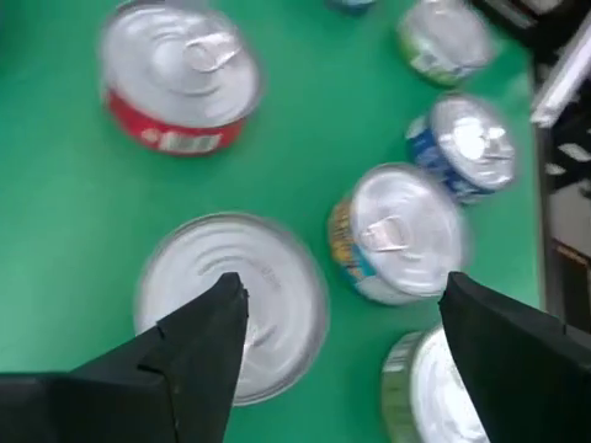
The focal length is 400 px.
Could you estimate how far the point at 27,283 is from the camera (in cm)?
17.8

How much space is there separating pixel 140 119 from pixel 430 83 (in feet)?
0.854

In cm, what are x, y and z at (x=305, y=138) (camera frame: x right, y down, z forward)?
(0.7, -5.7, 27.4)

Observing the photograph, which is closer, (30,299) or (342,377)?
(30,299)

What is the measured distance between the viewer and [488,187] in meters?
0.283

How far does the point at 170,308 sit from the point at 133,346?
0.106 metres

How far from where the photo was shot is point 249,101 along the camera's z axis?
0.225 meters

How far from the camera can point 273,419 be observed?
0.654 feet

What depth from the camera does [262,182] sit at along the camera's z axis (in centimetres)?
24.7

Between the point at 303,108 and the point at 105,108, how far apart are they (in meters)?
0.127

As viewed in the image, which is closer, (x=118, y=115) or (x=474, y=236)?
(x=118, y=115)

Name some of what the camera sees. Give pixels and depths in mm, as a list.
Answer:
- yellow-labelled can [399,234]: 236 mm

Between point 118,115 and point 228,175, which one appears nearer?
point 118,115

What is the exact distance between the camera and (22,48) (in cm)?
21.6

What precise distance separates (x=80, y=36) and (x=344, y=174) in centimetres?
18.0

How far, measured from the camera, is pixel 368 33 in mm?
344

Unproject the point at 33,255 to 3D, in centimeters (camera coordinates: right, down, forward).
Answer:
(-11.9, 1.5, 18.3)

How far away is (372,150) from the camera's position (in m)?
0.296
